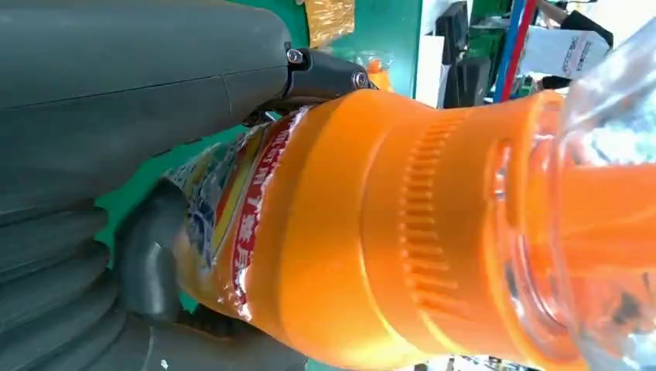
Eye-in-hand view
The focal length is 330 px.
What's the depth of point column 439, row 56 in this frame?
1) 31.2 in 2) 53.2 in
1
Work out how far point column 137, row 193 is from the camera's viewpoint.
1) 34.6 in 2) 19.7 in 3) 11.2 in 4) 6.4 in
3
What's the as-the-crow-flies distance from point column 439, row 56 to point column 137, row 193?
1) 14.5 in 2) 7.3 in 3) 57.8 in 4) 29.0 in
4
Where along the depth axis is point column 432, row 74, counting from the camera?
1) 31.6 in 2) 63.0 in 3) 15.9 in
1
